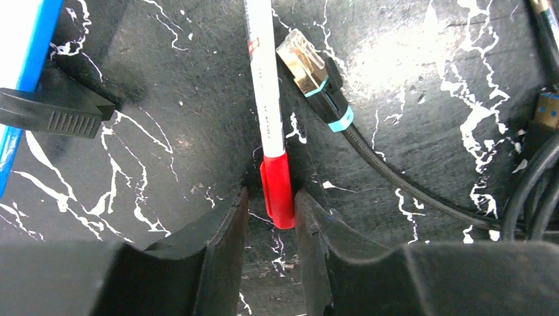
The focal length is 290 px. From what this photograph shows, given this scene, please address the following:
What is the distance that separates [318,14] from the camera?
111 millimetres

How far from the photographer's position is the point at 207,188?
0.151 m

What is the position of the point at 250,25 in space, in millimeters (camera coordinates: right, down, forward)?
(-9, -52, 109)

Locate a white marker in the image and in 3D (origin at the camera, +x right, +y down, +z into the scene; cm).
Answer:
(267, 99), at (-0.3, -2.6, 11.9)

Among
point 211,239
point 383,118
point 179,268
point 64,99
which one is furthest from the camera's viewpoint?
point 383,118

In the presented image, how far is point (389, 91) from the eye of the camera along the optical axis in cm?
12.4

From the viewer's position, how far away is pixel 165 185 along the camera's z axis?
5.96 inches

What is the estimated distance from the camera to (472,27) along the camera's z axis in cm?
11.1

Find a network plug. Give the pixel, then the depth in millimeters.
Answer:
(310,66), 108 millimeters

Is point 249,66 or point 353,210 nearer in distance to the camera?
point 249,66

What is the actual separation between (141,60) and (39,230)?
5.10 inches

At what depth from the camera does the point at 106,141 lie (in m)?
0.141

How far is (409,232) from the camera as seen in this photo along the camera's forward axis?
15.9 centimetres

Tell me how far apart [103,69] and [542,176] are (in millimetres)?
201

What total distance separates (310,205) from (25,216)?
17.0cm

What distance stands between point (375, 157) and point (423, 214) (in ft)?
0.166

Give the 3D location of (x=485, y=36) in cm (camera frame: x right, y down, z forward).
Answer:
(8.4, -5.0, 11.2)

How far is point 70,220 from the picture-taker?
16.5cm

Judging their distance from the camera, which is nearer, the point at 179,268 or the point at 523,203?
the point at 179,268
